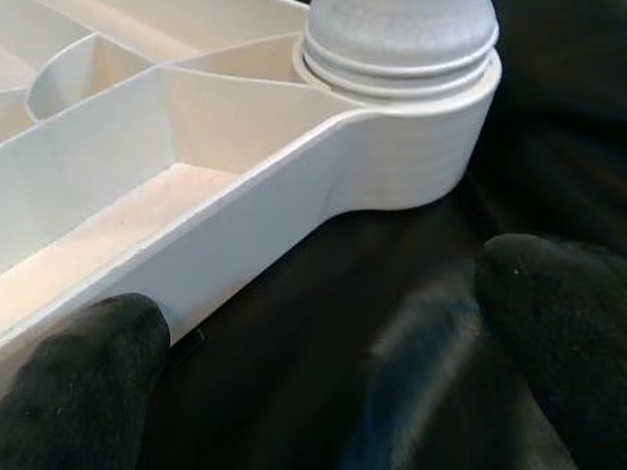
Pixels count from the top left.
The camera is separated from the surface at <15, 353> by 8.5 centimeters.
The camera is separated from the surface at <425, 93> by 14.2 centimeters.
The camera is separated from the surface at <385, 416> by 12.5 centimeters.
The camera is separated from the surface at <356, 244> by 15.6 centimeters.
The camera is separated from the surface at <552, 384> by 8.2 centimeters.
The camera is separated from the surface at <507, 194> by 18.1 centimeters.
